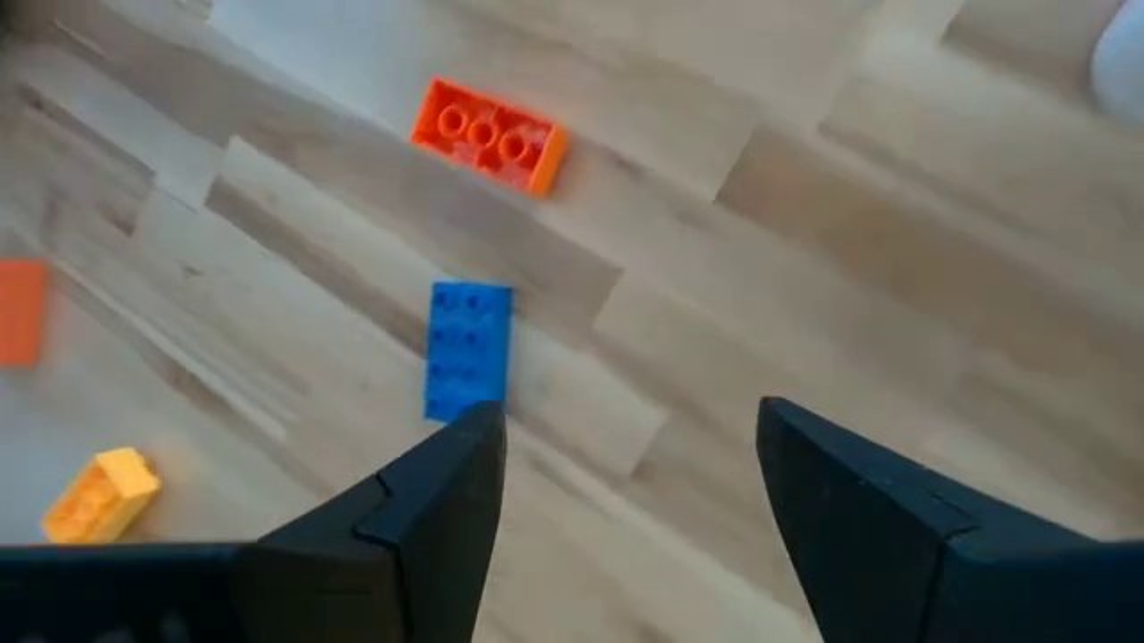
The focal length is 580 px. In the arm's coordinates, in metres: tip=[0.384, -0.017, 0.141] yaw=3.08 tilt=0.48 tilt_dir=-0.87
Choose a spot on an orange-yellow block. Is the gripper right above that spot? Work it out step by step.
Orange-yellow block: at (104, 499)
Going straight down, the gripper lands at: (723, 361)
Offset right in the picture ≈ -0.338 m
Offset up in the picture ≈ -0.086 m
Picture right, in the arm's axes = (cos(yaw), sin(yaw)) = (cos(3.08), sin(3.08)) = (-0.998, 0.062)
Picture up, in the arm's axes = (-sin(yaw), cos(yaw)) = (-0.062, -0.998)
Move = offset right × picture right + offset up × picture up = -0.338 × (-0.998, 0.062) + (-0.086) × (-0.062, -0.998) = (0.343, 0.065) m
Goal = tip + move = (0.384, -0.017) + (0.343, 0.065) = (0.727, 0.048) m
Length of the move = √(0.343² + 0.065²) = 0.349 m
Lined up (within 0.02 m)? 0.349 ≥ 0.02, so no
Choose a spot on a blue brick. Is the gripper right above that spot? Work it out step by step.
Blue brick: at (471, 315)
Going straight down, the gripper lands at: (723, 361)
Offset right in the picture ≈ -0.106 m
Offset up in the picture ≈ 0.019 m
Picture right, in the arm's axes = (cos(yaw), sin(yaw)) = (cos(3.08), sin(3.08)) = (-0.998, 0.062)
Picture up, in the arm's axes = (-sin(yaw), cos(yaw)) = (-0.062, -0.998)
Move = offset right × picture right + offset up × picture up = -0.106 × (-0.998, 0.062) + 0.019 × (-0.062, -0.998) = (0.105, -0.026) m
Goal = tip + move = (0.384, -0.017) + (0.105, -0.026) = (0.489, -0.043) m
Length of the move = √(0.105² + (-0.026)²) = 0.108 m
Lined up (within 0.02 m)? 0.108 ≥ 0.02, so no
